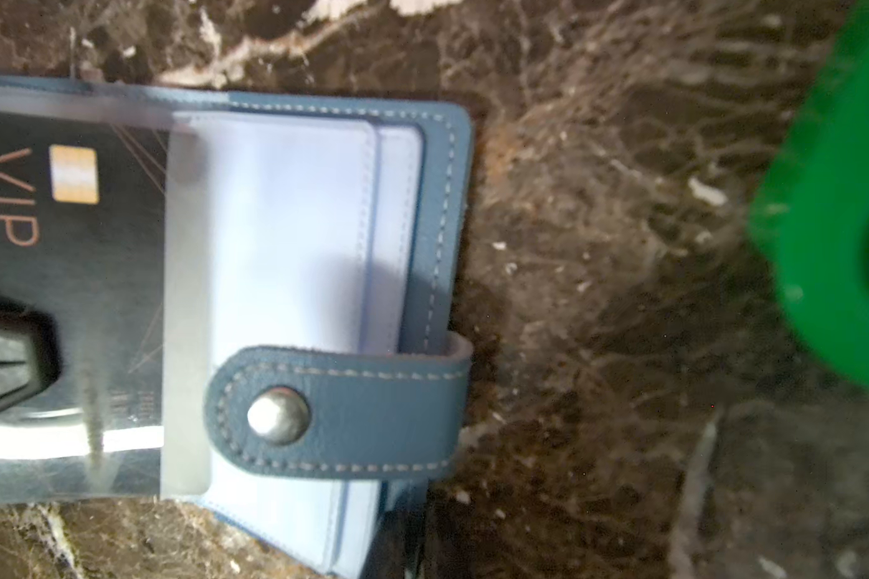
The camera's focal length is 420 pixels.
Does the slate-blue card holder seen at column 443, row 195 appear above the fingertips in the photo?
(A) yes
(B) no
A

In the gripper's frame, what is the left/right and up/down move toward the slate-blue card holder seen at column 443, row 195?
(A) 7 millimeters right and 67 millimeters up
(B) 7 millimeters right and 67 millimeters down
A

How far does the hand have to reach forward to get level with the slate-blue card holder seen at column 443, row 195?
18 millimeters.

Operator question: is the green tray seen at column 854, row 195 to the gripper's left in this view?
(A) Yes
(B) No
B

